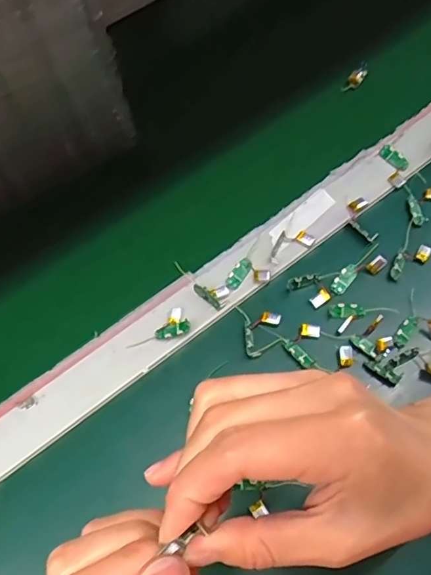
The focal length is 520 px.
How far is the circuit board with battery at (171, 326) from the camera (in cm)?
40.7
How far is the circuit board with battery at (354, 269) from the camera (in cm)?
42.1
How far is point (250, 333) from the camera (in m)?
0.396
